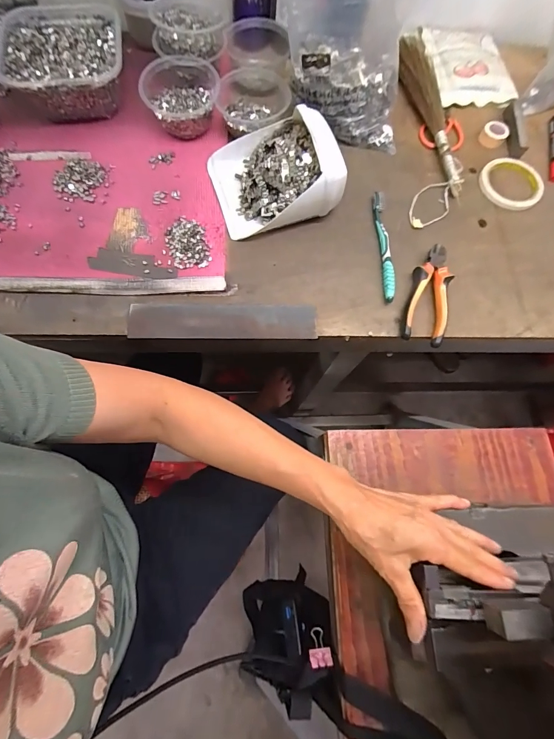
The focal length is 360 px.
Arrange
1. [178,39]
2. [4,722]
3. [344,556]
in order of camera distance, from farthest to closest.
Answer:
[178,39] → [344,556] → [4,722]

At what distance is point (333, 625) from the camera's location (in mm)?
452

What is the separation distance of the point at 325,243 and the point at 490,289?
24.3cm

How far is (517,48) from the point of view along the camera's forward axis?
2.222ft

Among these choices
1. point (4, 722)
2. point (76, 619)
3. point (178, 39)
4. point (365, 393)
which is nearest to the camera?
point (4, 722)

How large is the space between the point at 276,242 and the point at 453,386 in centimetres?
78.9

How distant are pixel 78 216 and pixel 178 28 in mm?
312

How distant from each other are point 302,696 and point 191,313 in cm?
47.6

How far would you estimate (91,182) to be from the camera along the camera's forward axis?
50.2 cm

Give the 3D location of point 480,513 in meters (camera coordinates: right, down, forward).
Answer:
(0.214, 0.150, 0.394)

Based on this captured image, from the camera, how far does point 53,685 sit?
238 mm

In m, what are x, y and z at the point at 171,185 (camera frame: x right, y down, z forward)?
(-0.157, -0.273, 0.512)

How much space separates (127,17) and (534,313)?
2.565 ft

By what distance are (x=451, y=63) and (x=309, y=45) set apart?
27.0 cm

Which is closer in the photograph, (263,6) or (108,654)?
(108,654)

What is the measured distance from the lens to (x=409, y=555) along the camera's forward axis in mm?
329

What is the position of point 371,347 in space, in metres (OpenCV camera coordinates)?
(0.137, -0.033, 0.529)

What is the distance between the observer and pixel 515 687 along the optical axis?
33.4 cm

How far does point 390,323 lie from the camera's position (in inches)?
19.39

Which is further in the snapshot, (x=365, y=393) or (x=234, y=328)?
(x=365, y=393)

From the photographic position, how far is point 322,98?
0.511m

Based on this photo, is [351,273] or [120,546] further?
[351,273]

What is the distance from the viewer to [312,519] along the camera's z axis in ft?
3.515
